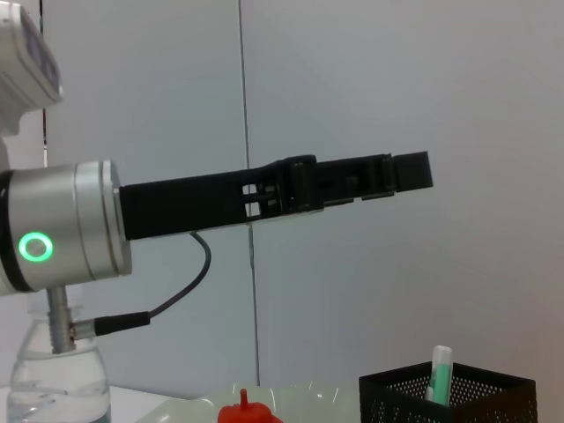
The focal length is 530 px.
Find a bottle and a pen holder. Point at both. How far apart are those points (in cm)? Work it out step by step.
Bottle: at (55, 388), depth ~ 31.6 cm
Pen holder: at (506, 404), depth ~ 28.1 cm
Offset in the image plane ~ 25.0 cm
Depth offset = 31.6 - 28.1 = 3.5 cm
Straight-line distance = sqrt(offset in the image plane**2 + depth offset**2) = sqrt(25.0**2 + 3.5**2) = 25.2 cm
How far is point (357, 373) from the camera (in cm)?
54.5
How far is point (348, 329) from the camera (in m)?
0.550
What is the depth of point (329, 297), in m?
0.564
